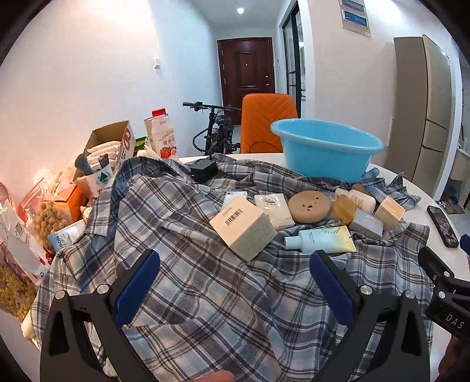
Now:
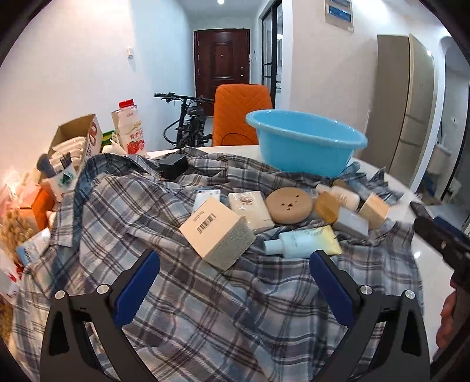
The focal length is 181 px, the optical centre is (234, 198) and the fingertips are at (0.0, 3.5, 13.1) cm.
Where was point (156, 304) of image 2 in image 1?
[183, 288]
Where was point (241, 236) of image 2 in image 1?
[264, 230]
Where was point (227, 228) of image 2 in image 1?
[251, 221]
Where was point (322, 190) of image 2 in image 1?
[340, 193]
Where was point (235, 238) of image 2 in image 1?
[258, 231]
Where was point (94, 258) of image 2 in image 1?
[128, 246]
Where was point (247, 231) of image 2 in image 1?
[269, 226]
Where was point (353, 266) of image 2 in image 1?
[366, 263]
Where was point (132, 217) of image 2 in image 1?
[166, 212]
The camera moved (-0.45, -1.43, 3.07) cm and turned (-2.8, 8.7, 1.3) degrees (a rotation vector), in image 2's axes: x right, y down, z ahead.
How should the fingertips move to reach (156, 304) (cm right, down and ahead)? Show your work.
Same point in image 1: (183, 288)
Lens distortion: too large to triangulate
Depth by eye ≈ 17.0 cm
Right of the camera ≈ -9.1 cm
Down from the camera ≈ 12.3 cm
From the fingertips = (right, down, depth) - fingertips = (-9.1, 12.3, 17.0) - (0.0, 3.5, 13.1) = (-9.1, 8.8, 3.9) cm
Between the fingers? no
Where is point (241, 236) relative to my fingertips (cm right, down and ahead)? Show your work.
Same point in image 1: (264, 230)
Lens distortion: small
With the camera's turn undone = (264, 230) rotated by (2.8, -8.7, -1.3) degrees = (237, 220)
Shift in y = 220 - 236 = -16 px
Pixels from centre = 220 - 198 = 22 px
Depth = (focal length × move down - pixels from centre × move ahead) / shift = (181 × (-1.43) - 22 × 3.07) / (-16) = (-258.83 - 67.54) / (-16) = -326.37 / (-16) = 20.4 cm
Right of the camera = (x - centre x) × depth / focal length = (241 - 234) × 20.4 / 181 = 0.8 cm
Down from the camera = (y - centre y) × depth / focal length = (236 - 198) × 20.4 / 181 = 4.3 cm
From the fingertips = (right, down, depth) - fingertips = (0.8, 4.3, 20.4) - (0.0, 3.5, 13.1) = (0.8, 0.8, 7.3) cm
Between the fingers? no
